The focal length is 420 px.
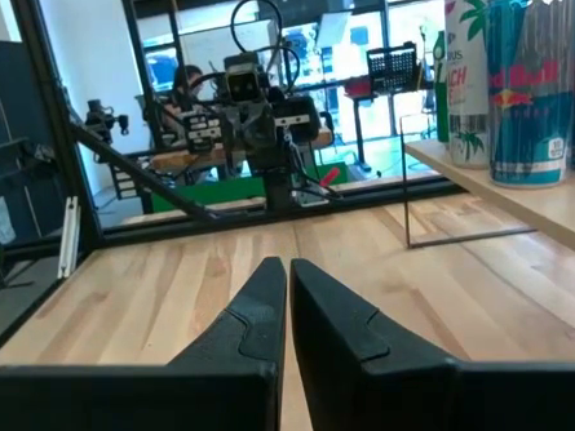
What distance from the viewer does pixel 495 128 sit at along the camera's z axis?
318mm

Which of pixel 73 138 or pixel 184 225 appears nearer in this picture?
pixel 73 138

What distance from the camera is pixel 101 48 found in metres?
3.198

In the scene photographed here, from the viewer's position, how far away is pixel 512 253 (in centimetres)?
53.6

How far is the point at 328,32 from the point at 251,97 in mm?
3335

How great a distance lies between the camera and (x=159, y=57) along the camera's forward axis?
312.4 cm

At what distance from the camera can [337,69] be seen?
3673 millimetres

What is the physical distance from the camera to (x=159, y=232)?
0.768m

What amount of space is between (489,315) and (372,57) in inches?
134.80

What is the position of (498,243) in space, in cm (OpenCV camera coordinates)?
(27.3, 3.6, 56.8)

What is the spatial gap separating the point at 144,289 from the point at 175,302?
0.250 feet

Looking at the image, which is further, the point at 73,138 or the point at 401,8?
the point at 401,8

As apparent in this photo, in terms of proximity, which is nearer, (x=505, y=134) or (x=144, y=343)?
(x=505, y=134)

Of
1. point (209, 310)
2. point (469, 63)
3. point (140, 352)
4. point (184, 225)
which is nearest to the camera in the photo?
point (469, 63)

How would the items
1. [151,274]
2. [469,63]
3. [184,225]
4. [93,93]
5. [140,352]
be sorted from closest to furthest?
[469,63] < [140,352] < [151,274] < [184,225] < [93,93]

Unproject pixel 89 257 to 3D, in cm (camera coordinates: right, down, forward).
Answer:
(-36.1, 7.6, 73.9)

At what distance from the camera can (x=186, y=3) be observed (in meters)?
3.448

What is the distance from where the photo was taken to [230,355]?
60 millimetres

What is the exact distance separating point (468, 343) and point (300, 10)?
373.0 centimetres

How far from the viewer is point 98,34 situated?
317.3cm

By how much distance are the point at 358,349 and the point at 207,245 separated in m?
0.665

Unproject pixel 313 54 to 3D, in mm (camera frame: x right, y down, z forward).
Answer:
(214, -1385, 3629)

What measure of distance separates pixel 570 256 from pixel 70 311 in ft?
2.050
